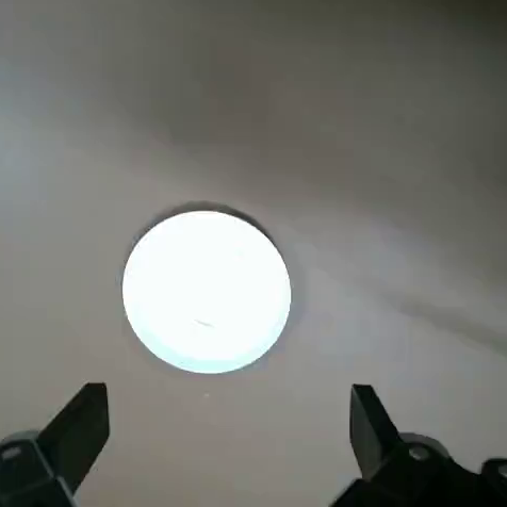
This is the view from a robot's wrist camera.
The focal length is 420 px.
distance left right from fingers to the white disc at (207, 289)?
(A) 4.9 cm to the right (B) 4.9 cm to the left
B
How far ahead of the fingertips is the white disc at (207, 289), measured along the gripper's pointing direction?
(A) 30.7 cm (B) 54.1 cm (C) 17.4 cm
A
